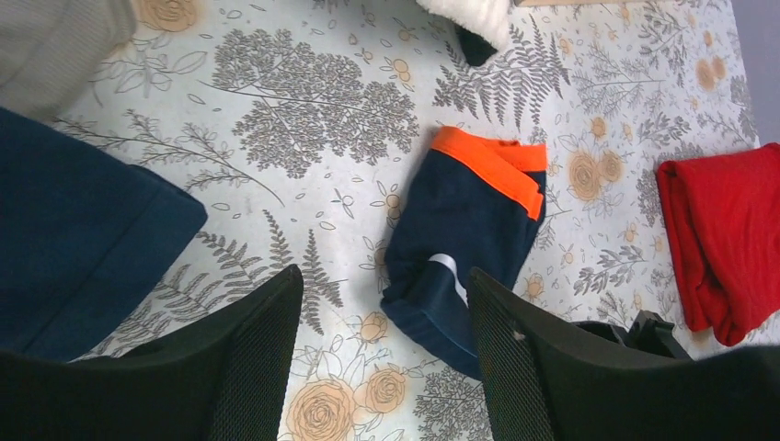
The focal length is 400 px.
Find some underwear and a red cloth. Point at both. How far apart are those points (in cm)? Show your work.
Underwear: pixel (472, 216), depth ≈ 25.8 cm
Red cloth: pixel (718, 190), depth ≈ 40.0 cm
Gap in the image plane ≈ 28.4 cm
Depth gap = 40.0 − 25.8 = 14.2 cm
Total distance = √(gap in the image plane² + depth gap²) = √(28.4² + 14.2²) = 31.8 cm
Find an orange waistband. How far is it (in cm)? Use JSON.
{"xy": [497, 158], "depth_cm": 26.6}
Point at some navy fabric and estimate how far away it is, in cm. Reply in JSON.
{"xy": [101, 224], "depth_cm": 16.8}
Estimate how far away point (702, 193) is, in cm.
38.5
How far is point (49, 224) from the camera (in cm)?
15.9
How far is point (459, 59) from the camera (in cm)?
29.9
